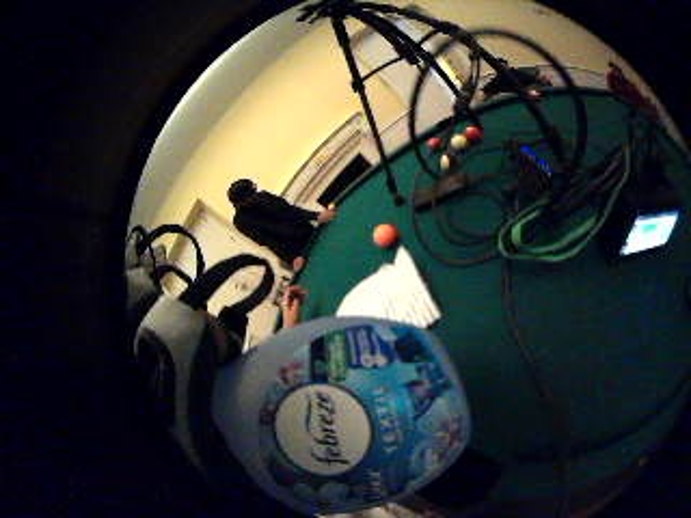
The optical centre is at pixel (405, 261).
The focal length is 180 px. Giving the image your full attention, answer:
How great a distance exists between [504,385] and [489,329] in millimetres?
77

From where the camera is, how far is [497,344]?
18.4cm

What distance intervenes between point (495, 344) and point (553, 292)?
97 millimetres

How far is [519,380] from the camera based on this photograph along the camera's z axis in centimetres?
14.1

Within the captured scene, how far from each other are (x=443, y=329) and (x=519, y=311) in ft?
0.368

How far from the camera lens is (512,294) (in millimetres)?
201

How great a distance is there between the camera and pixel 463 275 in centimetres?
27.2

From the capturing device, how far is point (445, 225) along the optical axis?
1.135ft

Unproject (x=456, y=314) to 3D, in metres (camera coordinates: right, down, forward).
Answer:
(0.076, 0.078, 0.247)

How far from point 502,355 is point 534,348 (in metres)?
0.041

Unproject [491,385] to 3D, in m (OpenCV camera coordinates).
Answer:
(0.103, 0.148, 0.160)

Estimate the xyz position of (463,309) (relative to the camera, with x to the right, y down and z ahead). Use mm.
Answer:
(84, 71, 243)

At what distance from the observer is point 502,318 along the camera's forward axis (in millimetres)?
198

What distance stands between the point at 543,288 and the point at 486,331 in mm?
92

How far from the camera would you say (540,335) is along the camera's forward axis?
0.498 feet

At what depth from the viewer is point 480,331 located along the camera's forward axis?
209 mm

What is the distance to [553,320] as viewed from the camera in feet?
0.486
